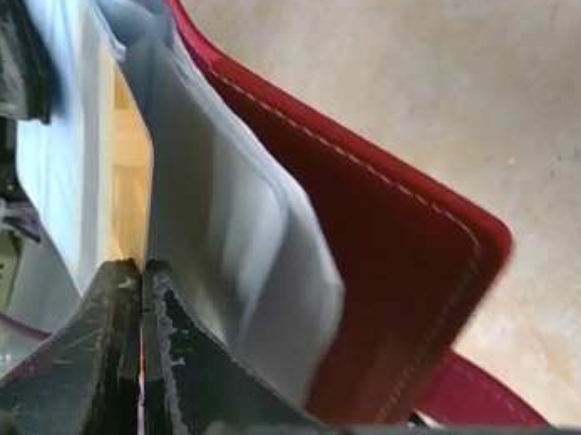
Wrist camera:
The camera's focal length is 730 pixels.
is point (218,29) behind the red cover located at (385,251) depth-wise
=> yes
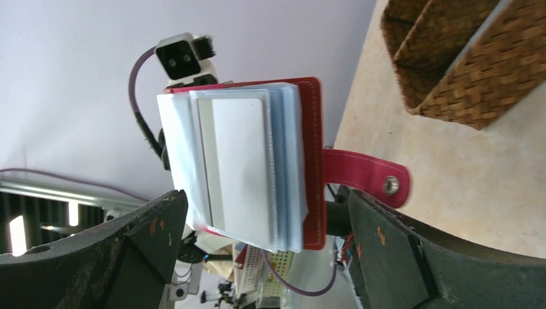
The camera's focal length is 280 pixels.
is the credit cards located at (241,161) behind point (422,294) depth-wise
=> yes
